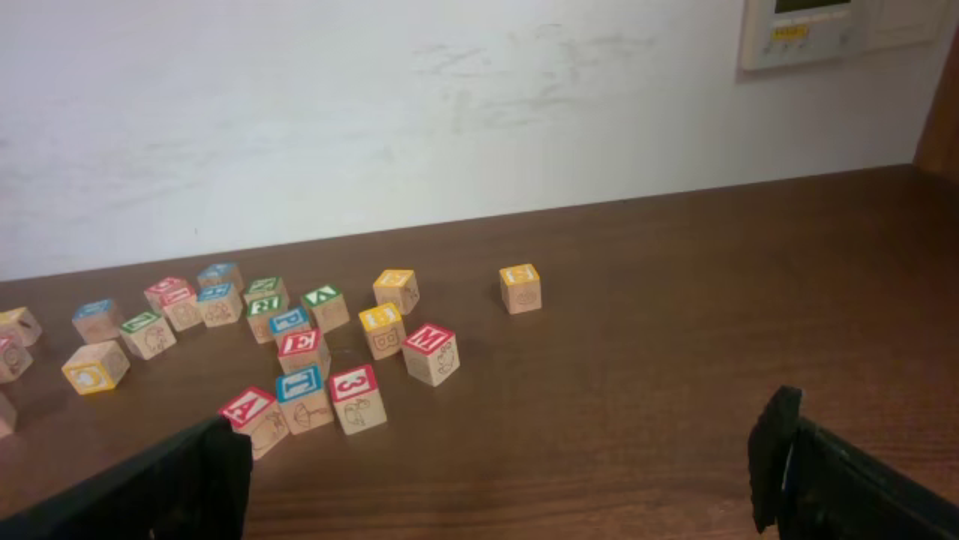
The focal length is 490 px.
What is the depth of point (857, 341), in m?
0.35
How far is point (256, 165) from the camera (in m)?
0.58
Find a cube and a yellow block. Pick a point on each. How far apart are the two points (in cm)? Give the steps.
Cube: at (98, 365), depth ≈ 39.8 cm
Yellow block: at (378, 317), depth ≈ 40.0 cm
Gap across the image ≈ 23.6 cm
Depth gap = 40.0 - 39.8 = 0.2 cm
Straight-line distance = √(gap across the image² + depth gap²) = √(23.6² + 0.2²) = 23.6 cm
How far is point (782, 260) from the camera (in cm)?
45.8
